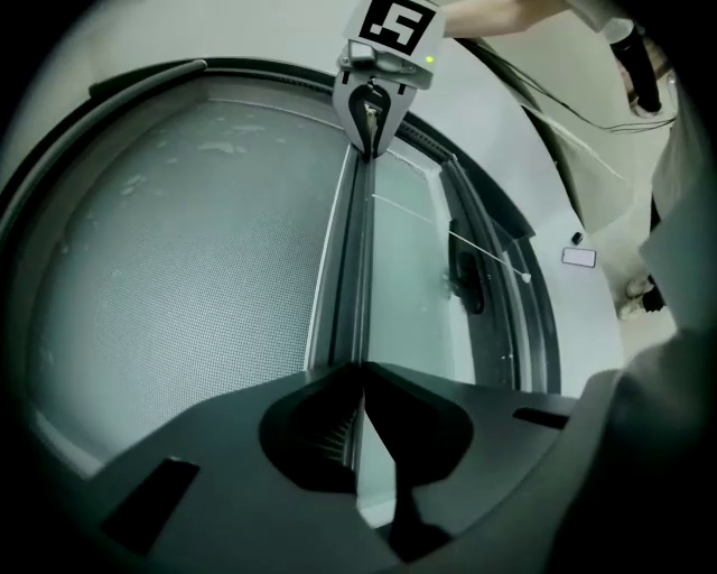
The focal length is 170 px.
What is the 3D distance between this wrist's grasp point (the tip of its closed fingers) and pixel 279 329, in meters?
0.094

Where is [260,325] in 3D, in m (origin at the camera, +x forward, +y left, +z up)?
(0.145, 0.094, -0.039)

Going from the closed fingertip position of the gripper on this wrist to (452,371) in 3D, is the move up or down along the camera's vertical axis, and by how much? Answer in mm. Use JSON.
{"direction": "down", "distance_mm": 80}

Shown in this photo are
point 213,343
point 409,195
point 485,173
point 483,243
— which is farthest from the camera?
point 485,173

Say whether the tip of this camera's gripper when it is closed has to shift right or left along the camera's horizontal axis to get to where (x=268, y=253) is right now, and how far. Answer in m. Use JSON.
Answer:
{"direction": "left", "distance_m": 0.103}

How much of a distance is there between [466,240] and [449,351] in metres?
0.217

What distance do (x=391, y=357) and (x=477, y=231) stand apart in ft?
0.964

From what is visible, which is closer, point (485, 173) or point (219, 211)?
point (219, 211)

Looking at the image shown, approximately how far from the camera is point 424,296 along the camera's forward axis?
0.801ft

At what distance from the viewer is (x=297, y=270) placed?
17.1cm

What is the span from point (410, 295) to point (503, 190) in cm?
69.6

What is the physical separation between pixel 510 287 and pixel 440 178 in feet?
1.161

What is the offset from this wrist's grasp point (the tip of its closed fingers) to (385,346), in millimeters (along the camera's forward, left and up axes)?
(82, -23, -20)

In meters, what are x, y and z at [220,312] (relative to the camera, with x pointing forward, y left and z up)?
(0.127, 0.126, -0.025)

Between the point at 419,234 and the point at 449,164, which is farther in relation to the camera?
the point at 449,164

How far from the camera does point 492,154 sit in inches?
15.44

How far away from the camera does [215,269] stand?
14.2 centimetres

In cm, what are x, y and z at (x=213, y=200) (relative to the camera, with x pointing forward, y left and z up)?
(15.5, 17.7, 10.3)

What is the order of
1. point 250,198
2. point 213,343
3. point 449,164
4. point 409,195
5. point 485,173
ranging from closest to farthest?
point 213,343, point 250,198, point 409,195, point 449,164, point 485,173

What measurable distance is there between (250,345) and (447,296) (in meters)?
0.287

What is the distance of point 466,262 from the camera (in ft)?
0.880

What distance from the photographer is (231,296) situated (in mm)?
142

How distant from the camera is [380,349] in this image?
0.618ft

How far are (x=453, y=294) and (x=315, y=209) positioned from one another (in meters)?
0.261

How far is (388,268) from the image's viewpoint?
233 mm

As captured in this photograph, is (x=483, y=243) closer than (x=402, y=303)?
No

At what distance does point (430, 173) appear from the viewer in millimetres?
423
